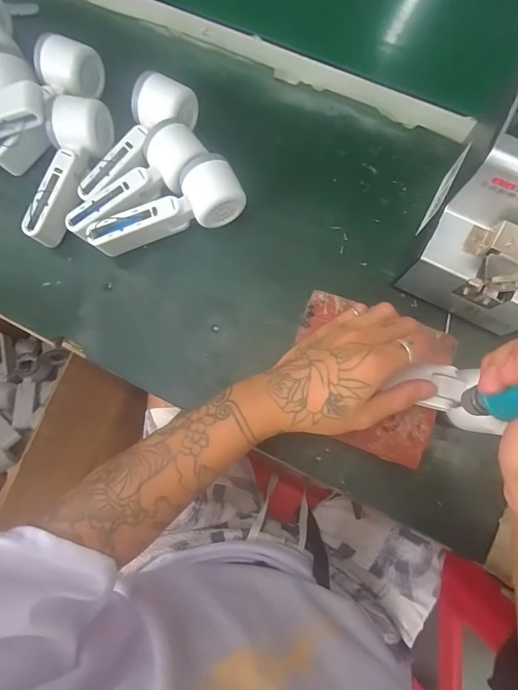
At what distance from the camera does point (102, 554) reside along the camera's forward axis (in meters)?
0.294

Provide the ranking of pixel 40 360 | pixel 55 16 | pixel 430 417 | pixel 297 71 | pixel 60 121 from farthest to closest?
pixel 40 360
pixel 55 16
pixel 297 71
pixel 60 121
pixel 430 417

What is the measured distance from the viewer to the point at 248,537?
479mm

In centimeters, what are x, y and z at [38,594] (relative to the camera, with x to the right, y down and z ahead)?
(-14.5, 16.4, 24.2)

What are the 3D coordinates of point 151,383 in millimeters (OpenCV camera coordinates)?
(-115, 41, 393)

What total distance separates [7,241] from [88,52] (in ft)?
0.772

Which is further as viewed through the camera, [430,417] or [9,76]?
[9,76]

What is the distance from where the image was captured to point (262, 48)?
452 mm

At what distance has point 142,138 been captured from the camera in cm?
39.4

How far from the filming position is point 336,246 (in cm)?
41.1

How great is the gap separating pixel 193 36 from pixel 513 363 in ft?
1.692

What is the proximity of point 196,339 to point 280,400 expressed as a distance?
147 mm

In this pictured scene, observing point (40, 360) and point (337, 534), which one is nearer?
point (337, 534)

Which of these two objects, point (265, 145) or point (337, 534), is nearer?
point (265, 145)

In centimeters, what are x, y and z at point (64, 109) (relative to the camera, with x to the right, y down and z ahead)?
(-20.5, -24.8, 38.8)

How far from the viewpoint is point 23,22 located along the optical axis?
0.487 m

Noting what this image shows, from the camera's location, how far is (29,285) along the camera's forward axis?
41.2 cm

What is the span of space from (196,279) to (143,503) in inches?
9.03

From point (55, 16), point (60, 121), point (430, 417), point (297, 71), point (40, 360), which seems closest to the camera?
point (430, 417)

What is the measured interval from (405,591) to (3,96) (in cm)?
78.2

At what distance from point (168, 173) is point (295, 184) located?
5.60 inches

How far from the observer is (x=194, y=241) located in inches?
16.15

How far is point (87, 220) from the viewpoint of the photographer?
38.8 centimetres
